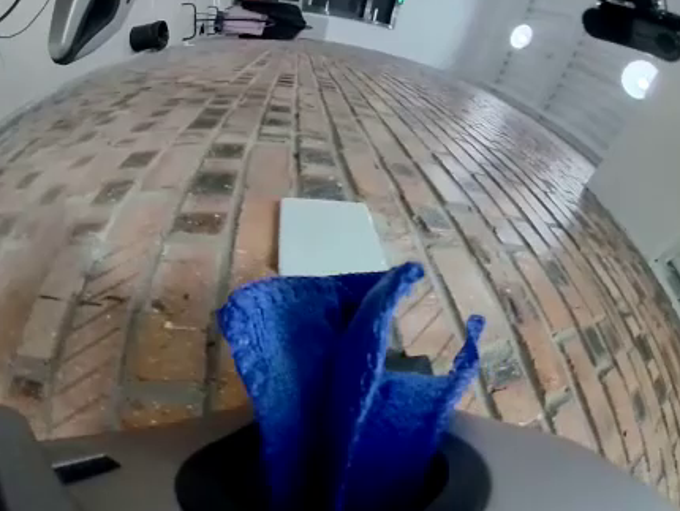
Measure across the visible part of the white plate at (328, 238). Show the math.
True span ≈ 9.0 cm
Opposite edges: (277, 237), (378, 237)
Span in pixels = 378 − 277 = 101 px
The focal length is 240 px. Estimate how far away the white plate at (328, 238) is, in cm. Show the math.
Depth = focal length × true span ÷ span in pixels = 240 × 9.0 ÷ 101 = 21.4 cm
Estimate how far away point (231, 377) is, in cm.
13.1
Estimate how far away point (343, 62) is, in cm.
107.2
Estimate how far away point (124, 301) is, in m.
0.139
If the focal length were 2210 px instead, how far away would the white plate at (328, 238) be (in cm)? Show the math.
Depth = focal length × true span ÷ span in pixels = 2210 × 9.0 ÷ 101 = 196.9 cm
